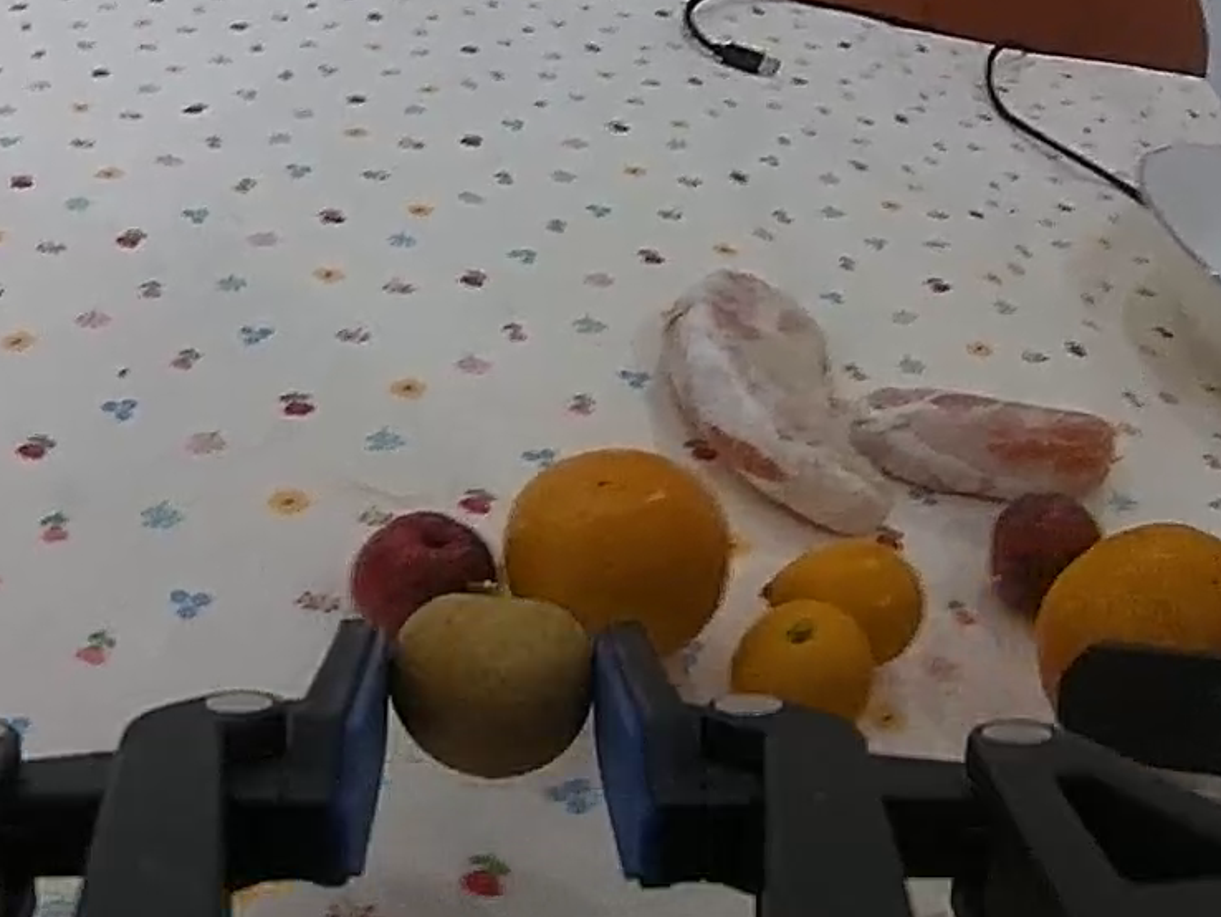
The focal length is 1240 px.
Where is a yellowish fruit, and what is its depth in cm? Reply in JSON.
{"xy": [616, 535], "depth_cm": 20.3}
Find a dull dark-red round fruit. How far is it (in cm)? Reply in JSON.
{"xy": [1039, 535], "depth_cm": 23.7}
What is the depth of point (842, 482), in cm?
25.3
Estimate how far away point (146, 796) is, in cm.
8.4
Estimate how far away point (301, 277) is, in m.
0.31
